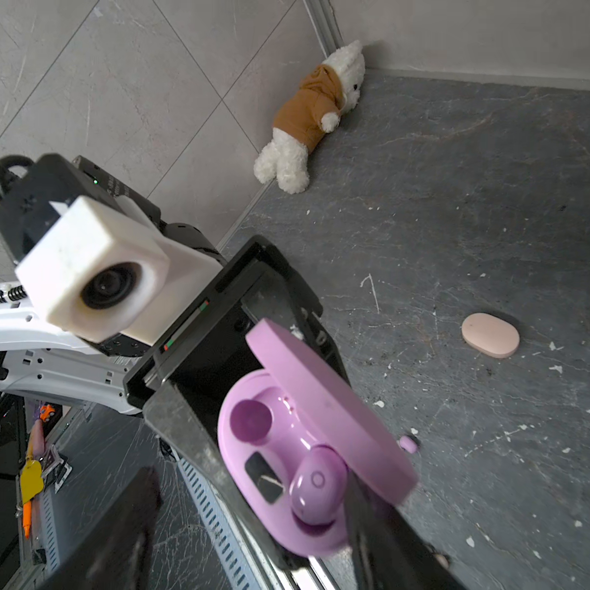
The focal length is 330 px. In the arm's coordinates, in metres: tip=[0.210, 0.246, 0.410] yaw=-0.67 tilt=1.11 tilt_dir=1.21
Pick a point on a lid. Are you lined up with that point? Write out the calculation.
Lid: at (317, 377)
Spot straight below the gripper: (277, 488)
Offset right in the picture ≈ 0.028 m
Offset up in the picture ≈ 0.021 m
Picture right, in the arm's axes = (cos(yaw), sin(yaw)) = (cos(-0.67), sin(-0.67)) = (0.784, -0.621)
Picture up, in the arm's axes = (-sin(yaw), cos(yaw)) = (0.621, 0.784)
Move = offset right · picture right + offset up · picture up = 0.028 · (0.784, -0.621) + 0.021 · (0.621, 0.784) = (0.035, -0.001) m
Goal = tip + move = (0.210, 0.246) + (0.035, -0.001) = (0.245, 0.245) m
Distance to move = √(0.035² + (-0.001)²) = 0.035 m
Lined up (within 0.02 m)? 0.035 ≥ 0.02, so no
